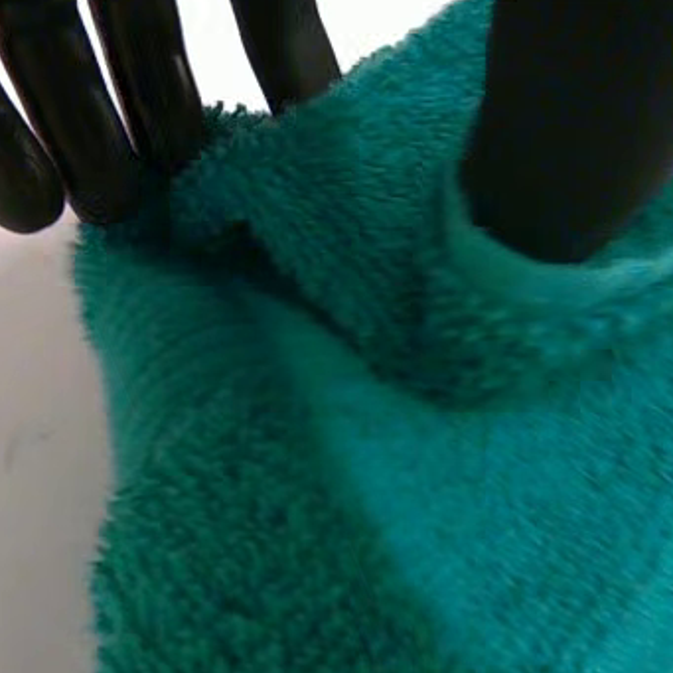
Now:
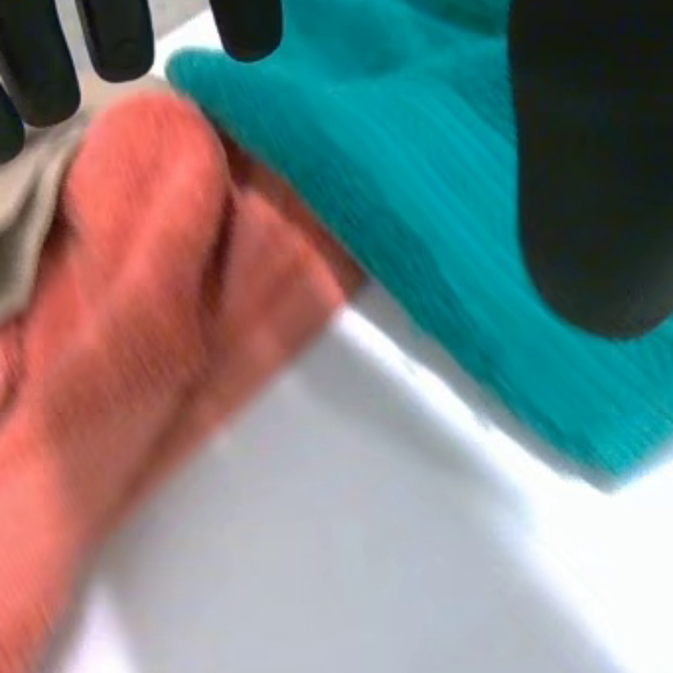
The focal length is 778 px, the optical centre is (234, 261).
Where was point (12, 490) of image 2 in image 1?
out of view
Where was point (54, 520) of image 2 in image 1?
out of view
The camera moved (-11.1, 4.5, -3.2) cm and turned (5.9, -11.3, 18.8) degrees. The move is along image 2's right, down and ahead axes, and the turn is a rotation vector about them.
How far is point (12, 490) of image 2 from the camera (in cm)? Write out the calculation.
Same point in image 1: out of view, so can't triangulate
Depth by eye ≈ 18.9 cm
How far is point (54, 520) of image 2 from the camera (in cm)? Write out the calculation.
Same point in image 1: out of view, so can't triangulate
Depth by eye ≈ 18.7 cm
